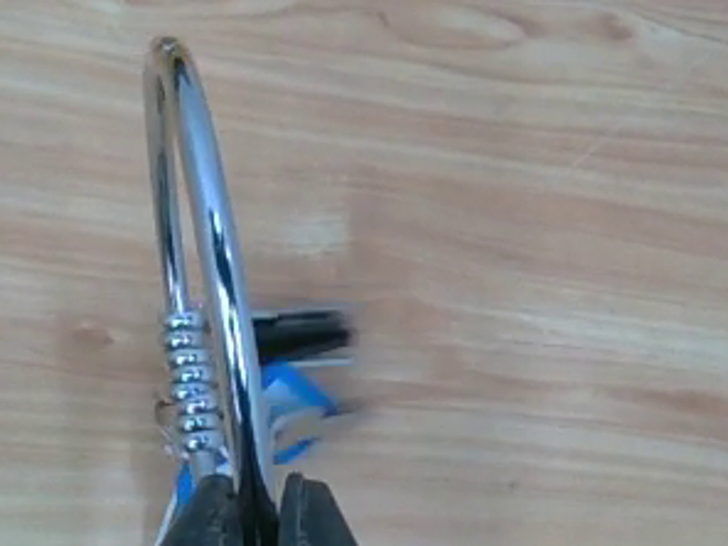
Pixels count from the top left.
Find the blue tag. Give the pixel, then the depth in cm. (296,404), 27.4 cm
